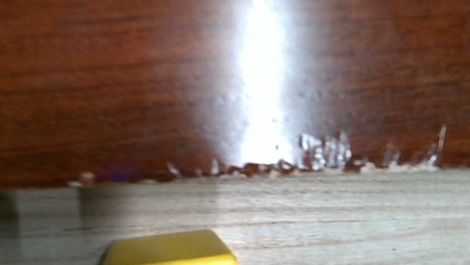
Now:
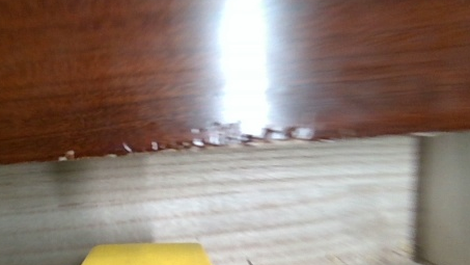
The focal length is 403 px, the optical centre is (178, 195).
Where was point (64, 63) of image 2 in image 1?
[84, 40]
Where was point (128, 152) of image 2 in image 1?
[174, 176]
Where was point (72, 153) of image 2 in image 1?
[89, 176]
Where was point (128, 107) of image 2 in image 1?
[176, 109]
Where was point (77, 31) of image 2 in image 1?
out of view
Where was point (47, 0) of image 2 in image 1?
out of view
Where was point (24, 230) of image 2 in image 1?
[23, 261]
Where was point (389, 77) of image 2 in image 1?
out of view
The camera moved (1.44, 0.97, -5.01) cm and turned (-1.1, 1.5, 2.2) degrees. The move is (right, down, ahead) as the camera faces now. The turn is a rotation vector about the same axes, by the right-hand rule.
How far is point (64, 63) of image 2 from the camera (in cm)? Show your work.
In image 1: (84, 40)
Lens distortion: small
Without the rotation = (84, 40) rotated by (1.1, -1.5, -2.2) degrees = (66, 34)
Parallax in y = 34 - 63 = -29 px
Pixels from centre = 34 - 195 = -161 px
Depth = (focal length * move down - pixels from centre * move ahead) / parallax = (403 * 0.97 - (-161) * (-5.01)) / (-29) = (390.91 - 806.61) / (-29) = -415.7 / (-29) = 14.3 cm
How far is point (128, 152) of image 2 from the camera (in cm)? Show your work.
In image 1: (174, 176)
Lens distortion: small
Without the rotation = (174, 176) rotated by (1.1, -1.5, -2.2) degrees = (163, 169)
Parallax in x = 163 - 128 = 35 px
Pixels from centre = 163 - 178 = -15 px
Depth = (focal length * move right - pixels from centre * move ahead) / parallax = (403 * 1.44 - (-15) * (-5.01)) / 35 = (580.32 - 75.15) / 35 = 505.17 / 35 = 14.4 cm
